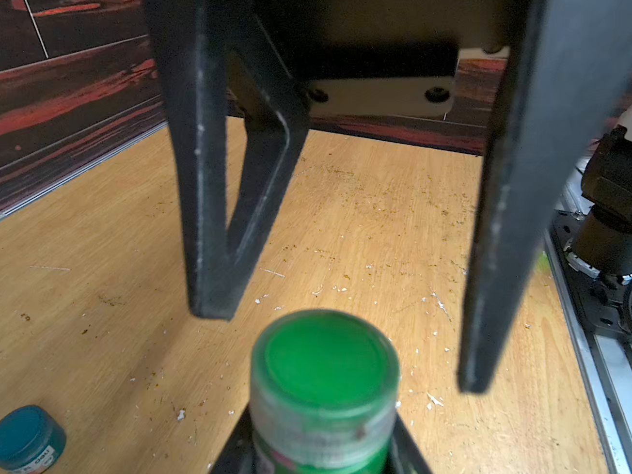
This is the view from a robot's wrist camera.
Question: How far back from the lens is the small teal-blue jar at <25, 441>? A rough figure will do.
Answer: 8 inches

Question: How much distance lies between the point at <285, 152> and the small teal-blue jar at <25, 441>, point to point? A rough figure will do.
Answer: 10 inches

Question: What is the distance between the camera and the point at <22, 202>? A rough figure will do.
Answer: 19 inches

